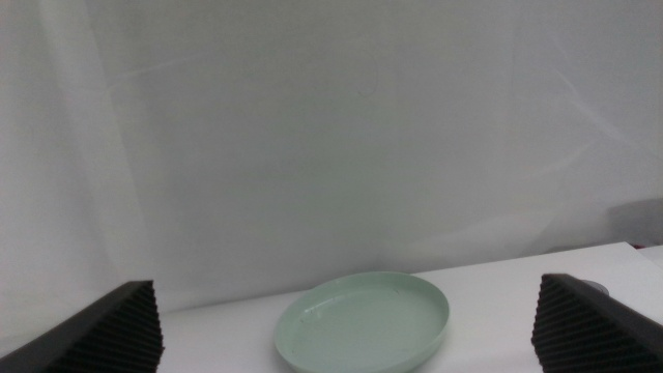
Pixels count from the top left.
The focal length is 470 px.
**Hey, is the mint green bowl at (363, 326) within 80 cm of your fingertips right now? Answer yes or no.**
Yes.

